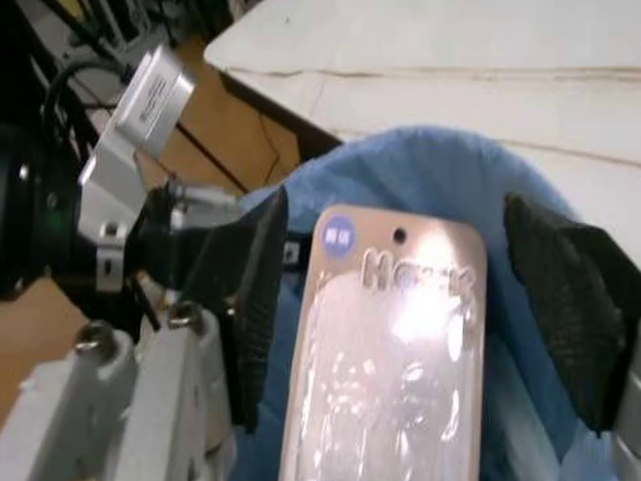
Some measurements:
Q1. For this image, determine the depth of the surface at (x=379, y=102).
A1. 39.1 centimeters.

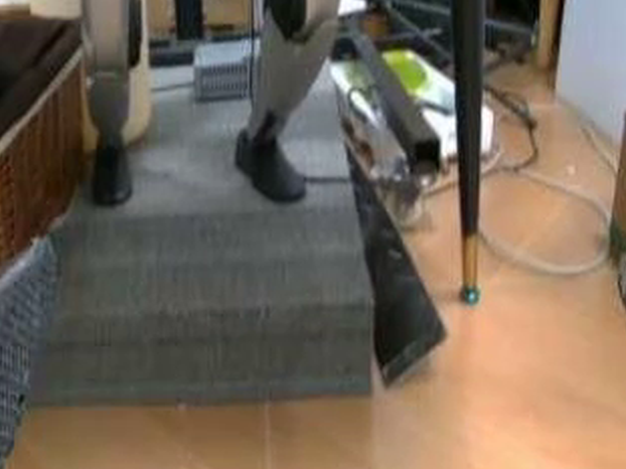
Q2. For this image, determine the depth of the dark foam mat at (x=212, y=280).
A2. 91.1 centimeters.

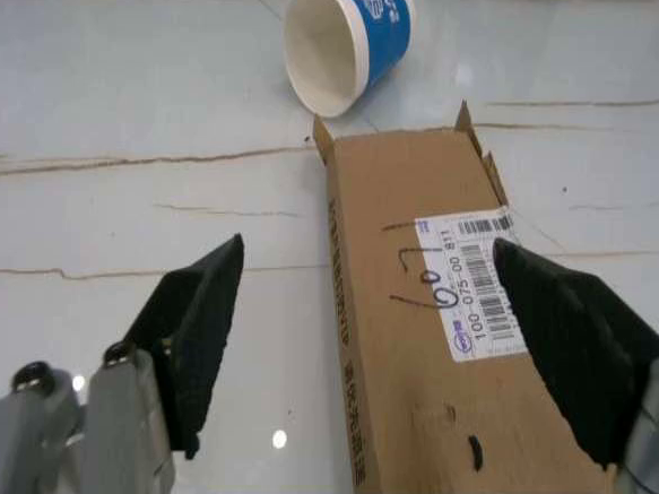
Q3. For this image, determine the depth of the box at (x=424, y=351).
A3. 16.4 centimeters.

